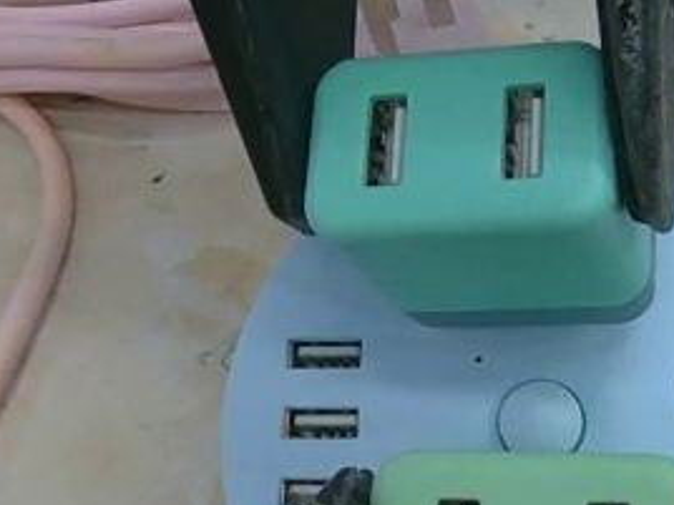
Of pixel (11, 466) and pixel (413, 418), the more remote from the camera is pixel (11, 466).
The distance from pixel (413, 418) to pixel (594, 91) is 7.3 centimetres.
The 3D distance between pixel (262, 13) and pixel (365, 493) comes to 6.0 centimetres.
